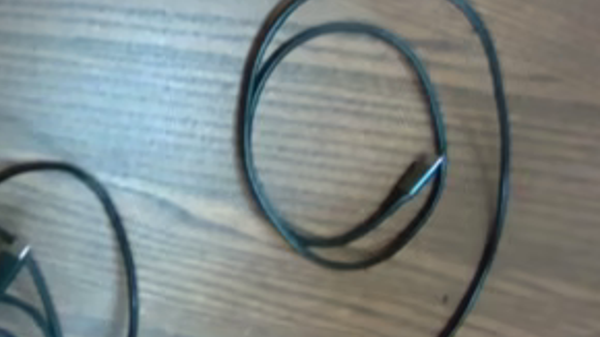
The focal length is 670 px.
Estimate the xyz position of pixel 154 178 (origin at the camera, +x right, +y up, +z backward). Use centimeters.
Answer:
(-7.4, -0.5, -33.3)

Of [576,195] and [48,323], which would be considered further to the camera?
[576,195]

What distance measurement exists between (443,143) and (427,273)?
0.075 m

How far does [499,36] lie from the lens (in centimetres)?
41.8

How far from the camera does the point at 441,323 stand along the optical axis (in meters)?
0.411

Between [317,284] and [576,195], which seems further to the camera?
[576,195]

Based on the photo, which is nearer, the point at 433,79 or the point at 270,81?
the point at 270,81

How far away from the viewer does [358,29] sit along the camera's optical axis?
1.238 feet

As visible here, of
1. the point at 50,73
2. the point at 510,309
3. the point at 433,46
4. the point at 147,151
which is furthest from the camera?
the point at 510,309

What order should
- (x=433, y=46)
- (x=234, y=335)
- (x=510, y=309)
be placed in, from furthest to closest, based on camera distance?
(x=510, y=309), (x=433, y=46), (x=234, y=335)

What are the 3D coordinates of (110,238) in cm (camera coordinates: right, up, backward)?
(-9.4, -3.5, -32.5)

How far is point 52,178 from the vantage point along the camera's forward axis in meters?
0.310

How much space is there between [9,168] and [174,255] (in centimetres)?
9.4

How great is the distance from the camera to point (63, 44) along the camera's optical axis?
31.0 centimetres

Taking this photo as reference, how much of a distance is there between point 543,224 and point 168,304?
0.771 feet

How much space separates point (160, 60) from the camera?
0.331 m

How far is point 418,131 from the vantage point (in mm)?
398

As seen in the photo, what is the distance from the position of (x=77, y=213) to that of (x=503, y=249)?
253mm

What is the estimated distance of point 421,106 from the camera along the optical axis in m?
0.398

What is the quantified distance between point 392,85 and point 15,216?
214mm

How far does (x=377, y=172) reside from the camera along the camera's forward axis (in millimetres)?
388

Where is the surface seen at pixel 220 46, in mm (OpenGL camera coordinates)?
(-42, 63, -344)
